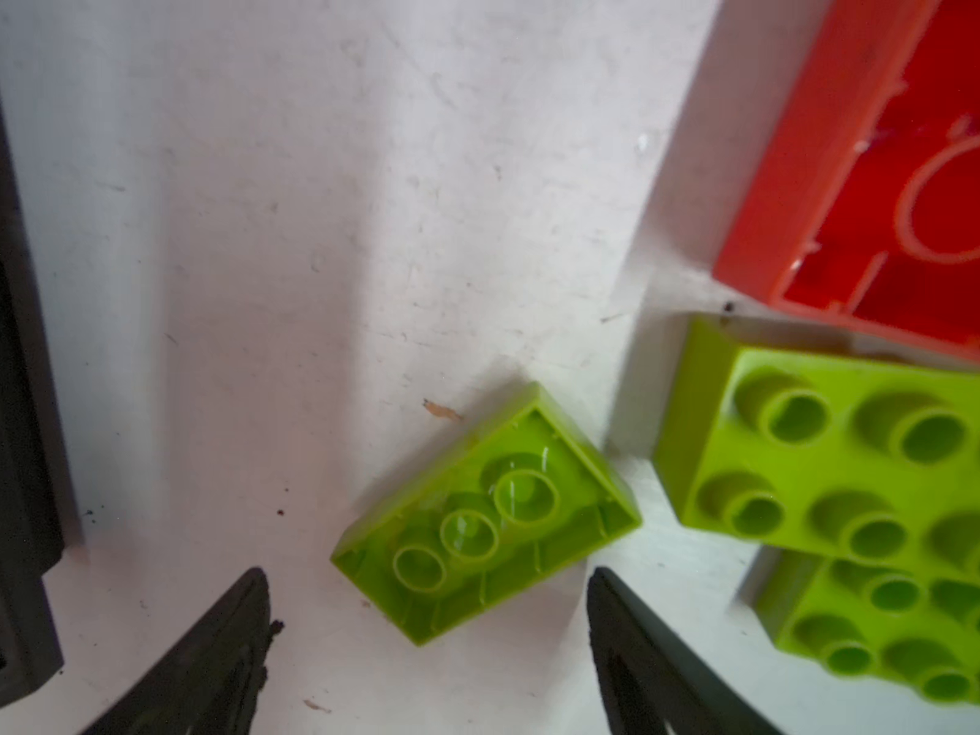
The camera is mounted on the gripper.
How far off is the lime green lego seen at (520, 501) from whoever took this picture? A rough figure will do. I'd estimate 9 cm.
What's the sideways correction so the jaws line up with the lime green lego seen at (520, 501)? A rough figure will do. 2 cm right, roughly.
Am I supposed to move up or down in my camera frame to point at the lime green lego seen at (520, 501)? In the picture, up.
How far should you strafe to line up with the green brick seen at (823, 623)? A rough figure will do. It's 8 cm right.
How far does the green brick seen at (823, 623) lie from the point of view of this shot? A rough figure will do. That's 8 cm.
